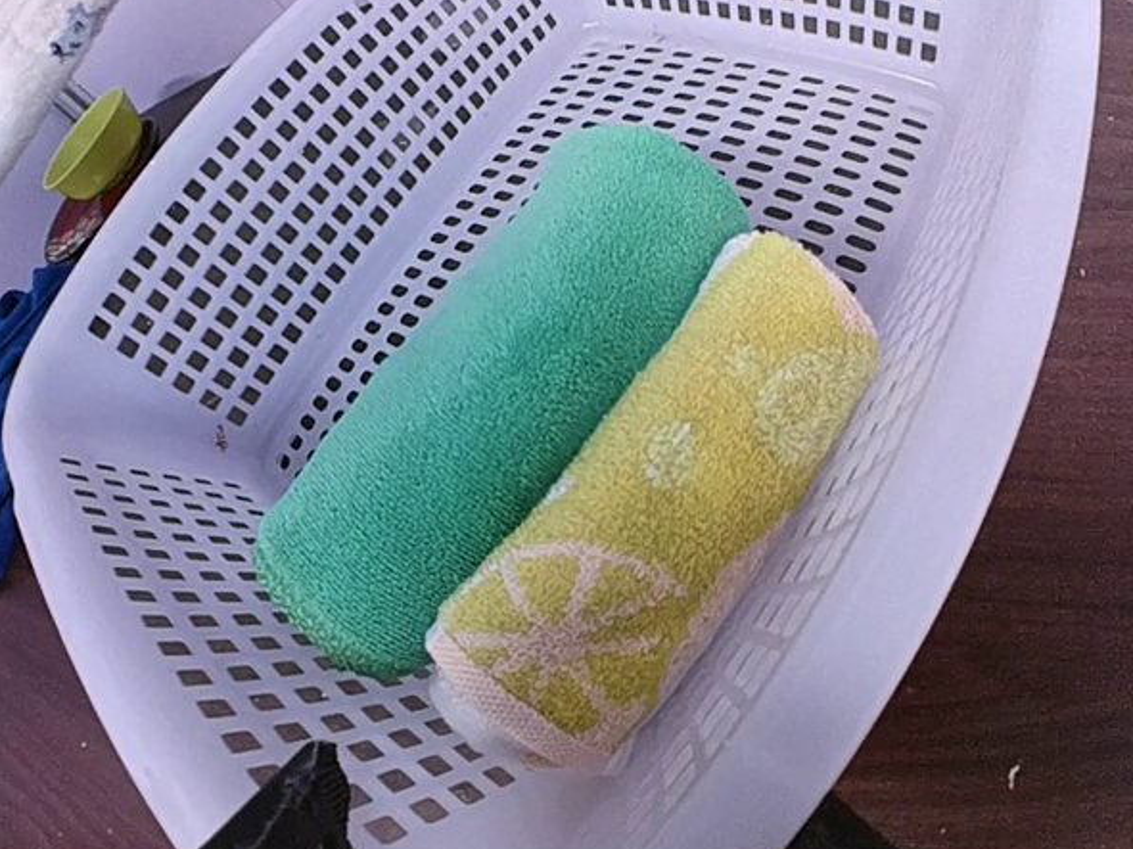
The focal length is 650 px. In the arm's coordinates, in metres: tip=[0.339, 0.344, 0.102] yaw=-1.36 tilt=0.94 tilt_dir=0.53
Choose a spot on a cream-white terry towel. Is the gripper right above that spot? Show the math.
Cream-white terry towel: at (31, 35)
Going straight down, the gripper lands at: (600, 765)
Offset right in the image ~ -0.146 m
Offset up in the image ~ 0.200 m
Image right, in the arm's axes = (cos(yaw), sin(yaw)) = (cos(-1.36), sin(-1.36)) = (0.209, -0.978)
Image up, in the arm's axes = (-sin(yaw), cos(yaw)) = (0.978, 0.209)
Move = offset right * image right + offset up * image up = -0.146 * (0.209, -0.978) + 0.200 * (0.978, 0.209) = (0.165, 0.185) m
New position = tip + move = (0.339, 0.344) + (0.165, 0.185) = (0.504, 0.529) m
Length of the move = sqrt(0.165**2 + 0.185**2) = 0.248 m
Lined up (within 0.02 m)? 0.248 >= 0.02, so no
